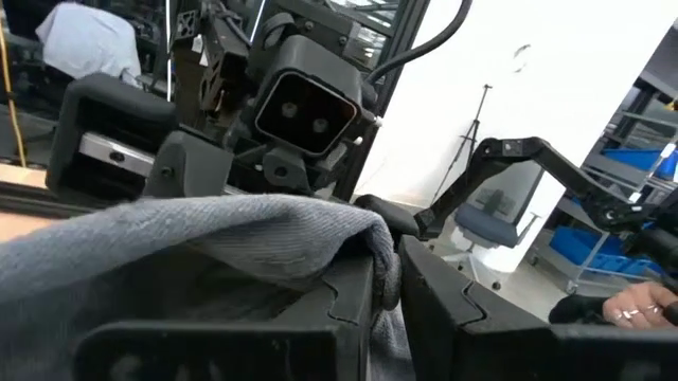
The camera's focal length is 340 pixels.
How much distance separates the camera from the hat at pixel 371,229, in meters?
~0.10 m
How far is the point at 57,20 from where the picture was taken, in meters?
~2.52 m
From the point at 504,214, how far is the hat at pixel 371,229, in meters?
~3.06 m
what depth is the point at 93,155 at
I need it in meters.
~0.17 m
